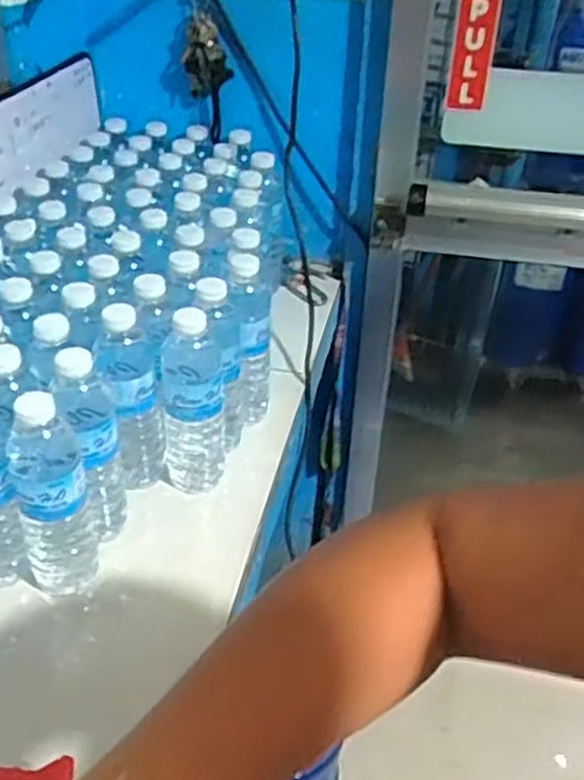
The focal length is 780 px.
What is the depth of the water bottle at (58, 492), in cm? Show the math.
Edge pixels: (31, 391), (72, 594)
Actual size ≈ 17.9 cm
Size in the image = √((72 − 31)² + (594 − 391)²) = 207 px
Distance = focal length × actual size ÷ size in the image = 780 × 17.9 ÷ 207 = 67.4 cm
